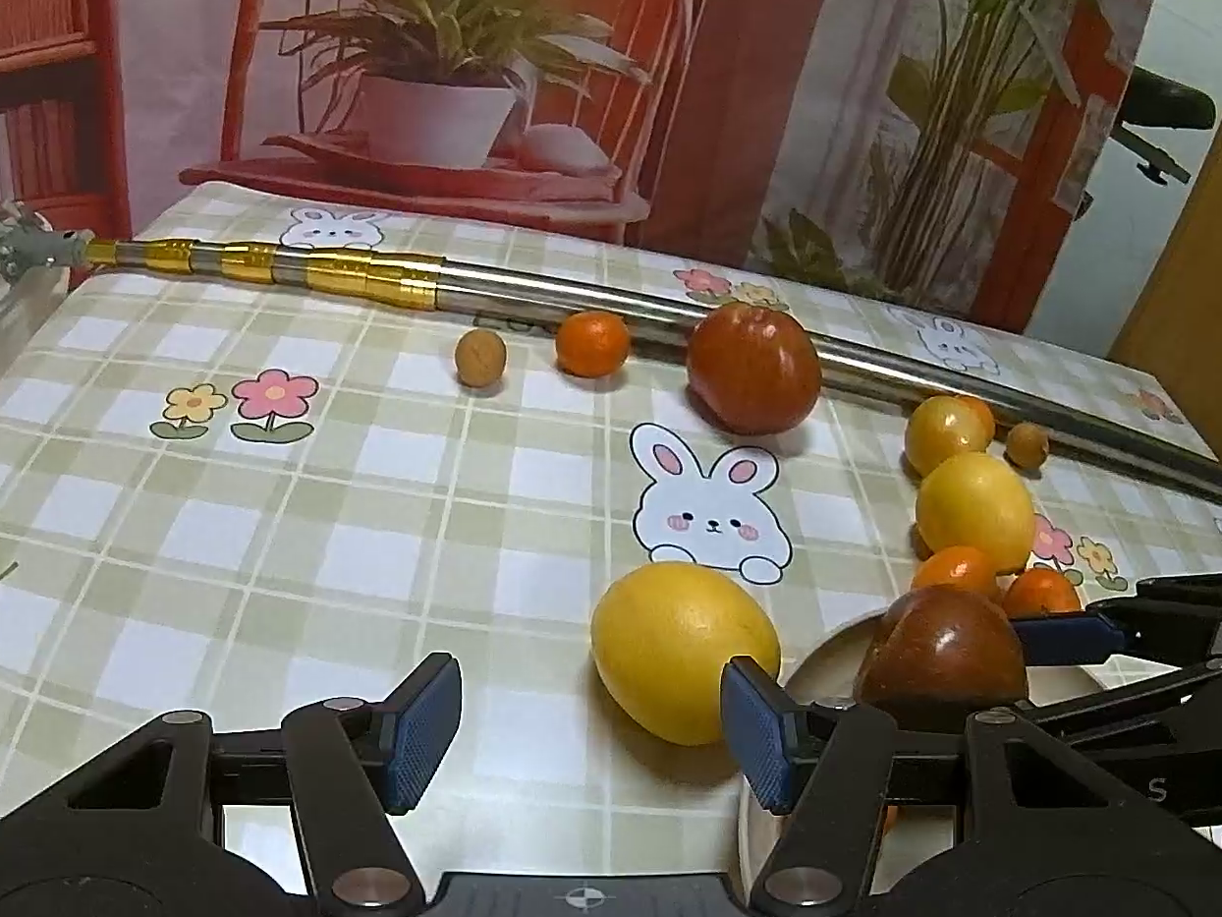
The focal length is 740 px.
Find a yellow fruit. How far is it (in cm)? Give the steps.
Location: (669, 627)
Edge pixels: (623, 709), (735, 582)
Apparent span = sqrt((735 - 623)^2 + (709 - 582)^2) = 169 px
Physical span: about 5.1 cm
Depth = focal length * physical span / apparent span = 740 * 5.1 / 169 = 22.3 cm
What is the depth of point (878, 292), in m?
0.735
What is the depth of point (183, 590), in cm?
23.1
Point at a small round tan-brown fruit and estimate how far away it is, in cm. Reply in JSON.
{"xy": [478, 356], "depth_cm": 33.5}
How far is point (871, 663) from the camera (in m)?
0.218
